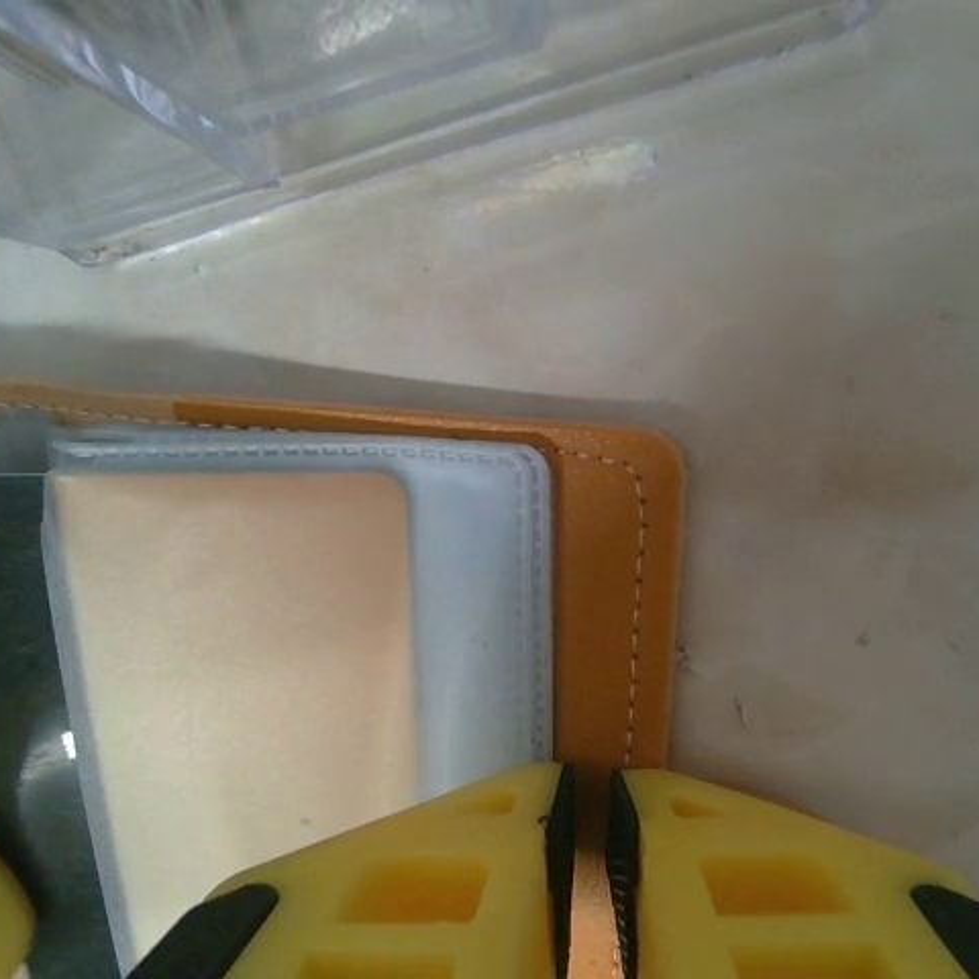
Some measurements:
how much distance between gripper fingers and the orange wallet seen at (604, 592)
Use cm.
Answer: about 2.7 centimeters
